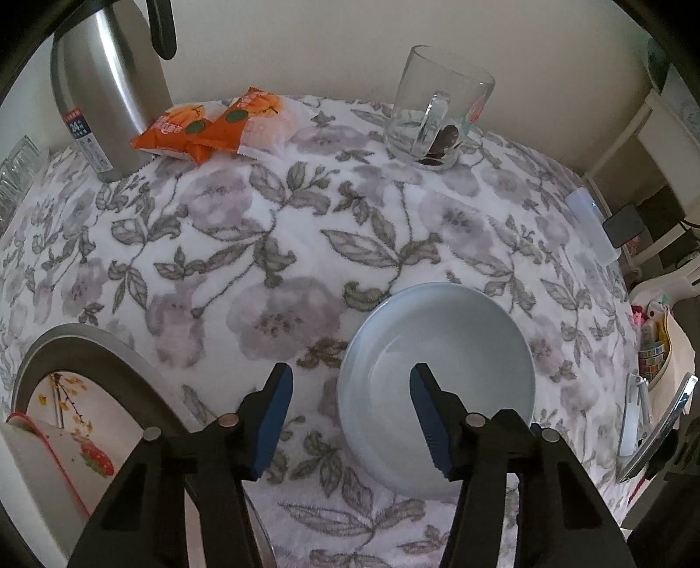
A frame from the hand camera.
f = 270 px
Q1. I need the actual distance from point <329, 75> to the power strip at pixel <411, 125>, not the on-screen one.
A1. This photo doesn't show any power strip.

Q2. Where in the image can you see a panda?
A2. There isn't a panda in this view.

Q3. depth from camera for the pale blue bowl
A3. 156 mm.

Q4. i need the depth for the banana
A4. I can't tell, because I don't see any banana.

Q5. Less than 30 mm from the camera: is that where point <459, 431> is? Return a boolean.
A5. False

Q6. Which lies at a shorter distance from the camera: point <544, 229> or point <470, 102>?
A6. Point <470, 102>.

